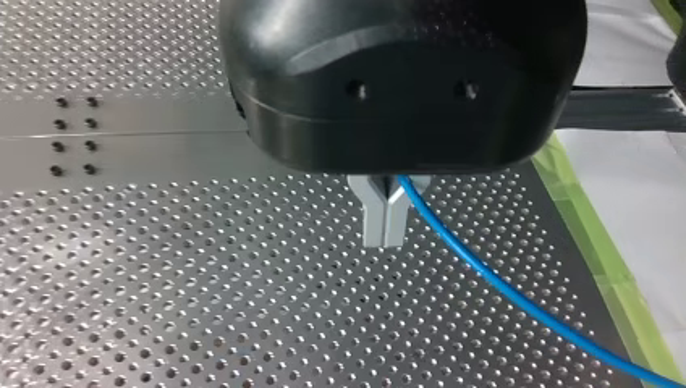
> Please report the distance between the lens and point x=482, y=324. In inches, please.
About 19.4 in.
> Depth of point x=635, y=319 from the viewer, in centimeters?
About 52.8 cm.
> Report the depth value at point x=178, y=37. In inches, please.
About 24.3 in.
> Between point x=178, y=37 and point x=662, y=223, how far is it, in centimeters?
About 64.5 cm.
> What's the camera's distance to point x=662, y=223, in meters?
About 0.611 m.
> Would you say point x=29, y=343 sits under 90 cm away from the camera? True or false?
True.
